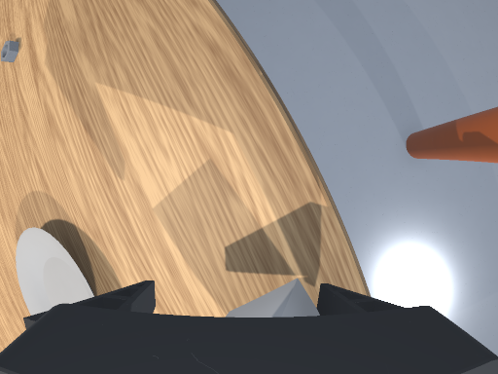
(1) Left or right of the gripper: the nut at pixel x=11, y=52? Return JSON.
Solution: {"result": "left"}
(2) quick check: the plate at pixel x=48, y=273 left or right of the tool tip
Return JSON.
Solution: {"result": "left"}
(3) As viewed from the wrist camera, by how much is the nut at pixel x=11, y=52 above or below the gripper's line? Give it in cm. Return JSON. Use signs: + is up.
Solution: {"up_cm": 22.0}
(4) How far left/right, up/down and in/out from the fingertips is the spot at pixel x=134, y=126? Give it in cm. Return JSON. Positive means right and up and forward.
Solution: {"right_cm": -6.9, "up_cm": 9.8, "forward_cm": 5.1}
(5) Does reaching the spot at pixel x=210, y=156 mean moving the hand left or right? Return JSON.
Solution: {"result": "left"}
